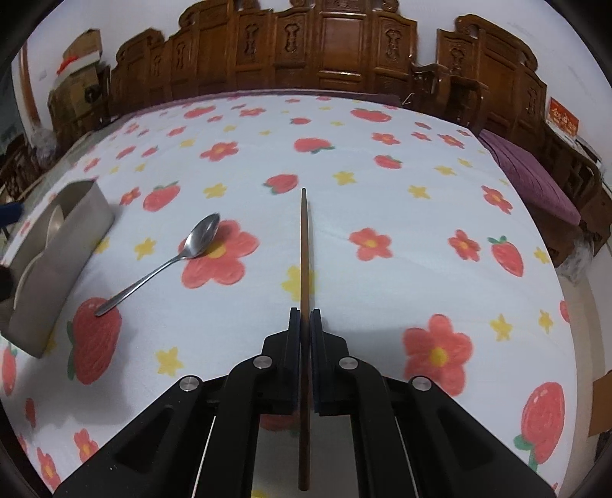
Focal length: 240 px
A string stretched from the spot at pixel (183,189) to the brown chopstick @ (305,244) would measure 0.17 m.
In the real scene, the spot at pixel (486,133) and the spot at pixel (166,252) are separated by 1.15 m, point to point.
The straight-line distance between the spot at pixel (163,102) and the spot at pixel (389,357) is 1.73 m.
